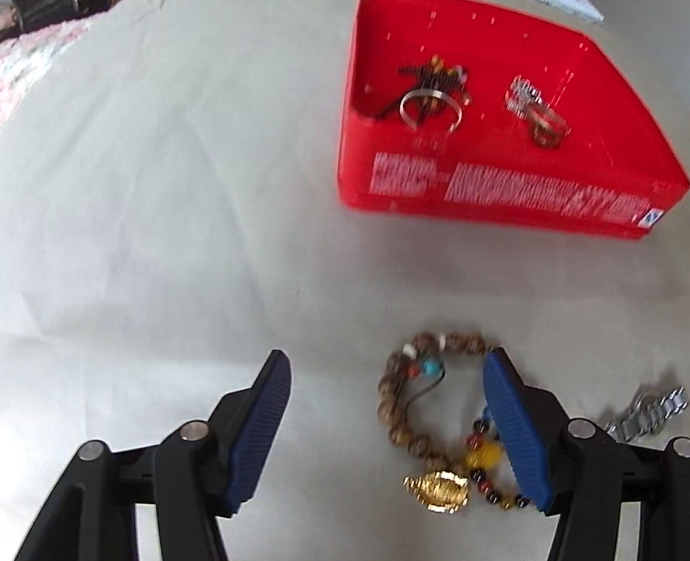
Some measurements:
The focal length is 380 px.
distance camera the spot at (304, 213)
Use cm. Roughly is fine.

22 cm

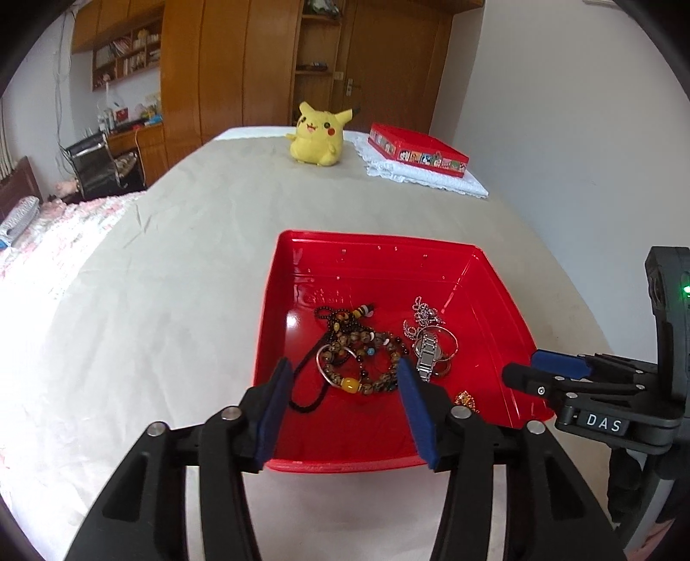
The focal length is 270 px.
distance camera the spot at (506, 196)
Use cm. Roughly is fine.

129 cm

